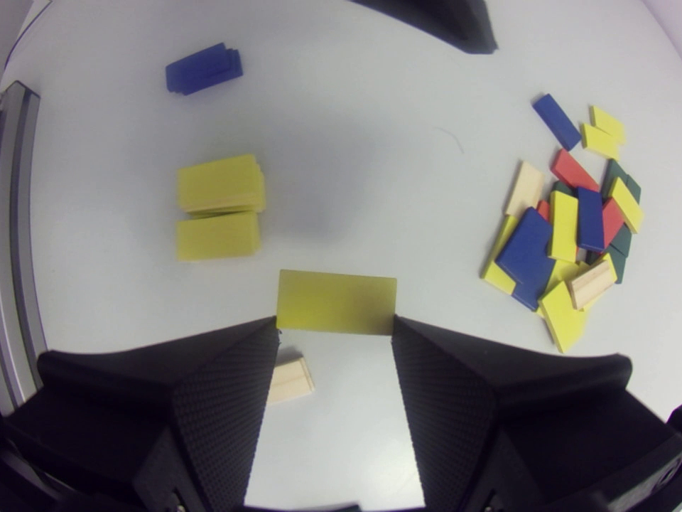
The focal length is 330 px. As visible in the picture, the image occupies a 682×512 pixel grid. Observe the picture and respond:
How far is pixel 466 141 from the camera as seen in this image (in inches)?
7.11

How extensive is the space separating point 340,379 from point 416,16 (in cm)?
16.4

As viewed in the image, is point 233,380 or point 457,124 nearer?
point 233,380

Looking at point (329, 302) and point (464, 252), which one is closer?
point (329, 302)

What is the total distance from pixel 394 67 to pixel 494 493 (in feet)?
0.719

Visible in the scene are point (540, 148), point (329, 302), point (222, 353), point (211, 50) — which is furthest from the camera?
point (540, 148)

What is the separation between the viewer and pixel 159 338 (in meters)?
0.165

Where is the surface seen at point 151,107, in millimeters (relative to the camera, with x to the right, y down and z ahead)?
(-130, -100, 178)

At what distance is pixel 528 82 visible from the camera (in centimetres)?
18.7

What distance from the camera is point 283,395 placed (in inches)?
6.13

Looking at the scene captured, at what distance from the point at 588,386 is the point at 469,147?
165 mm

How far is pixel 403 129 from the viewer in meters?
0.180

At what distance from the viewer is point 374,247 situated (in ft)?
0.567

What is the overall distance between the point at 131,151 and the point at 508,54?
28.1cm

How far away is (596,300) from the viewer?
0.161m

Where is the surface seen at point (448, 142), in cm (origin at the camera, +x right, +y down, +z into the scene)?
(6.5, -6.8, 18.0)

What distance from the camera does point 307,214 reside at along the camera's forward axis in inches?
6.83

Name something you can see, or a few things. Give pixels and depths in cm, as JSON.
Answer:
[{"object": "yellow brick", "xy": [336, 299], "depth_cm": 14.1}]
